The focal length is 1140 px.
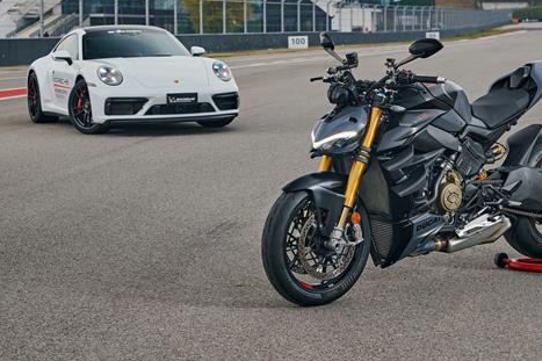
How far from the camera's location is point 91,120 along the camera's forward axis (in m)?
13.7

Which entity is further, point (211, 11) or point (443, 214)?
point (211, 11)

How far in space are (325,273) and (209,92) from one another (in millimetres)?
8224

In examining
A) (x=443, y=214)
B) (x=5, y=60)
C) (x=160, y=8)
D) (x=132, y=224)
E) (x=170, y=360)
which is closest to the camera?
(x=170, y=360)

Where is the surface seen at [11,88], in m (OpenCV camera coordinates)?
(-5.18, -1.83, 22.86)

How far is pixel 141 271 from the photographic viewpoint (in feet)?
21.3

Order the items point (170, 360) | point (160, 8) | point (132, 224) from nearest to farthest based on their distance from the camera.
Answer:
point (170, 360), point (132, 224), point (160, 8)

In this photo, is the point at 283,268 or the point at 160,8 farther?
the point at 160,8

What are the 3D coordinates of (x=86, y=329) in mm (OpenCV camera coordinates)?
(-851, 685, 5313)

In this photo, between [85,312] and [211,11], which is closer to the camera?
[85,312]

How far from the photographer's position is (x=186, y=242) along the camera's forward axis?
7292mm

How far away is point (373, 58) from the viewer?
37.6 metres

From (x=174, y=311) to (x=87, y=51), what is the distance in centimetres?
931

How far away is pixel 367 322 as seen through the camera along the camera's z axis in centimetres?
541

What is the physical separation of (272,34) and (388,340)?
156 ft

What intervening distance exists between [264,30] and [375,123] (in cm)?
4778

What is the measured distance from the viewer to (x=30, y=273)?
647 cm

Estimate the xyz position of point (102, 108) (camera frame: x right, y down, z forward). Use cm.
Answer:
(-197, -85, 1345)

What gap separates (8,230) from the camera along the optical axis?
778 cm

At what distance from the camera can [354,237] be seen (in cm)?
572

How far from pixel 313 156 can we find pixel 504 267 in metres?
1.56

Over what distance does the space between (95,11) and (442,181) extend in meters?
35.7

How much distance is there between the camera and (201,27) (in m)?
46.2
